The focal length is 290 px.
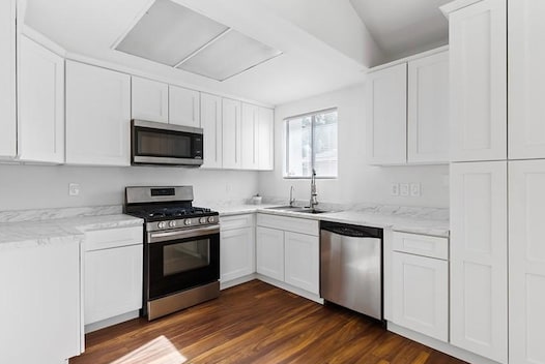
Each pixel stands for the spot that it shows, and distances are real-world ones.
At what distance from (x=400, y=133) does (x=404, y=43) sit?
0.99m

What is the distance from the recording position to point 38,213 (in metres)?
2.46

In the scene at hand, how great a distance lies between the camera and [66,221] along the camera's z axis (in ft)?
7.80

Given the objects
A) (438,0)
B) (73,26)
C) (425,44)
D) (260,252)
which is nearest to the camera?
(73,26)

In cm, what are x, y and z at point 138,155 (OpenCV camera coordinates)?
(-132, -26, 275)

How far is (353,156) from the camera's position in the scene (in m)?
3.40

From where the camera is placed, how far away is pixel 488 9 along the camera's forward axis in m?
1.91

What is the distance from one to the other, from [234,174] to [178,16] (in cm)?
243

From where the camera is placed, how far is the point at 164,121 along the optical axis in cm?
302

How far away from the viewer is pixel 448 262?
2.10 metres

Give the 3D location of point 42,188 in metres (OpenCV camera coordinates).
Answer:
(-2.09, 0.06, 2.51)

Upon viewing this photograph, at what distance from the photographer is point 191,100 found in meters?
3.24

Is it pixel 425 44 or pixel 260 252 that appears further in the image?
pixel 260 252

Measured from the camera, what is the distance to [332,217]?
2775 millimetres

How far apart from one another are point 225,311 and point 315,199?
1722mm

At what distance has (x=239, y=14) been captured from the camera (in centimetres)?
191

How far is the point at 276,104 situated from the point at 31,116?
9.49 feet

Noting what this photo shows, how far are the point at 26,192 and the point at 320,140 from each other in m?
3.18

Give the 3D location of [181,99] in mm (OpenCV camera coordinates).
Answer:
(-1020, -920, 3160)

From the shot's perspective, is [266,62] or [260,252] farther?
[260,252]

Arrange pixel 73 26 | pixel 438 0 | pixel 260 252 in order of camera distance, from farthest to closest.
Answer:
pixel 260 252 > pixel 438 0 > pixel 73 26

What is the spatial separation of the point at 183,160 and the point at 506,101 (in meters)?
2.73

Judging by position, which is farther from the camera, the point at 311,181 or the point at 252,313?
the point at 311,181
